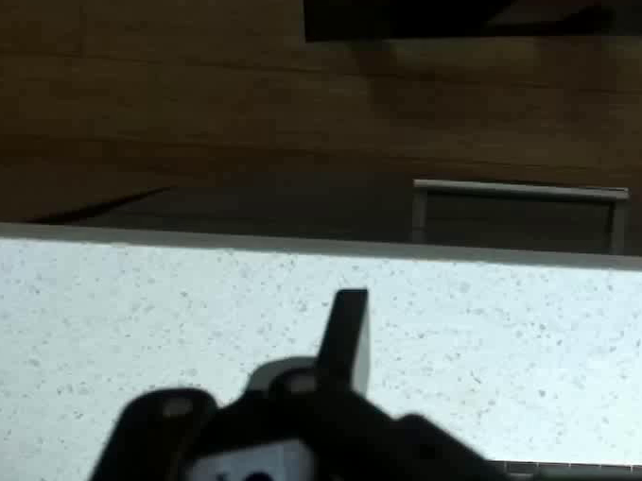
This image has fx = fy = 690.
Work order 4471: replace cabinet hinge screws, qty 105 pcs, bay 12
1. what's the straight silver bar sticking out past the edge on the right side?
It looks like a metal handle, probably for a drawer or an appliance door.
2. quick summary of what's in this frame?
A dark gripper is over a white speckled countertop, with a metal handle sticking out past the counter's edge and a dim wood-look floor below.
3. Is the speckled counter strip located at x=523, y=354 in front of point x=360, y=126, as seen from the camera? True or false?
true
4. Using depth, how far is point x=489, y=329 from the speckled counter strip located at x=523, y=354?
0.03 meters
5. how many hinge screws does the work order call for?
It calls for 105 pcs.
